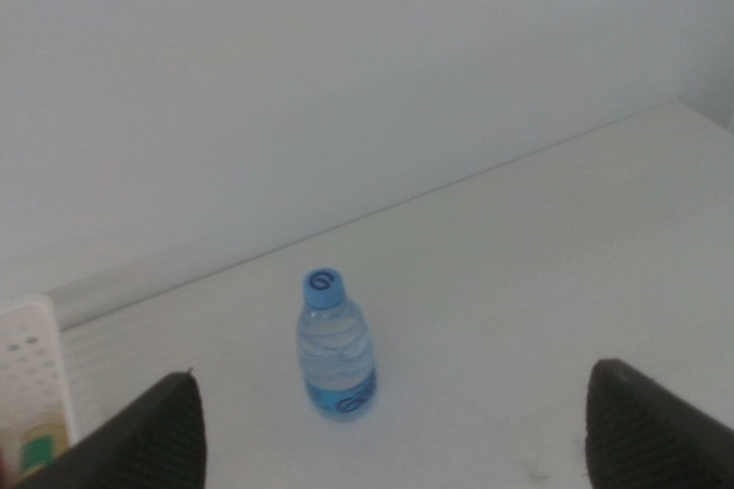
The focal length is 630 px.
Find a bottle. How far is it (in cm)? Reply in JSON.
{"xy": [337, 356], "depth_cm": 50.6}
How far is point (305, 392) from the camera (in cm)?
60.5
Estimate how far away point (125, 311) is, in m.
0.695
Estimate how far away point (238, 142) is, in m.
0.629
